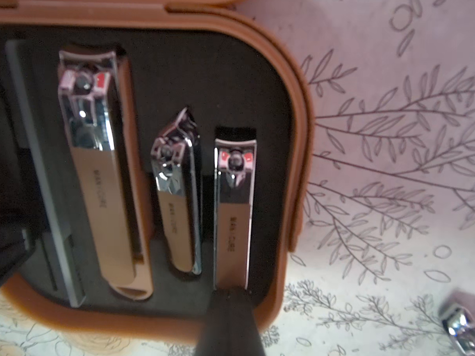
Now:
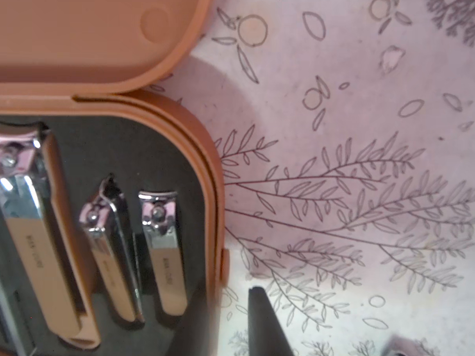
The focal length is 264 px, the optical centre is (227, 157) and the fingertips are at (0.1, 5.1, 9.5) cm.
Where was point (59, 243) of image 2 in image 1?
[126, 181]
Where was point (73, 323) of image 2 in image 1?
[128, 270]
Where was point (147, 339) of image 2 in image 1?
[201, 290]
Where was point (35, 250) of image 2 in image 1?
[100, 187]
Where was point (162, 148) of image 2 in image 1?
[250, 77]
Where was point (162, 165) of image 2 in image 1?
[246, 97]
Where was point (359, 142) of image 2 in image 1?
[448, 69]
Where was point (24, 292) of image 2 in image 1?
[78, 236]
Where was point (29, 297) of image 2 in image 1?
[85, 242]
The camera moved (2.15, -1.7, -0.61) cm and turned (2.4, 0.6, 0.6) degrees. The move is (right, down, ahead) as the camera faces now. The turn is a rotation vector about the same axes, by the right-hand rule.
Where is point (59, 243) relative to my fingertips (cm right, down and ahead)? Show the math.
Same point in image 1: (126, 181)
Lens distortion: small
Corrected for the turn = (126, 181) rotated by (-2.4, -0.6, -0.6) degrees = (123, 193)
Shift in x = 123 - 59 = 64 px
Pixels from centre = 123 - 227 = -104 px
Depth = (focal length * move right - pixels from centre * move ahead) / shift = (264 * 2.15 - (-104) * (-0.61)) / 64 = (567.6 - 63.44) / 64 = 504.16 / 64 = 7.9 cm
Right of the camera ≈ -5.0 cm
Down from the camera ≈ 2.4 cm
From the fingertips = (right, down, depth) - fingertips = (-5.0, 2.4, 7.9) - (0.1, 5.1, 9.5) = (-5.1, -2.7, -1.6) cm
If I closed now, would that point be between the fingertips? no
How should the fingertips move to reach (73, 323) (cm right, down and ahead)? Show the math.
Same point in image 1: (128, 270)
Lens distortion: small
Corrected for the turn = (128, 270) rotated by (-2.4, -0.6, -0.6) degrees = (124, 285)
Shift in x = 124 - 73 = 51 px
Pixels from centre = 124 - 227 = -103 px
Depth = (focal length * move right - pixels from centre * move ahead) / shift = (264 * 2.15 - (-103) * (-0.61)) / 51 = (567.6 - 62.83) / 51 = 504.77 / 51 = 9.9 cm
Right of the camera ≈ -5.8 cm
Down from the camera ≈ 5.8 cm
From the fingertips = (right, down, depth) - fingertips = (-5.8, 5.8, 9.9) - (0.1, 5.1, 9.5) = (-5.9, 0.7, 0.4) cm
If I closed now, would that point be between the fingertips? no
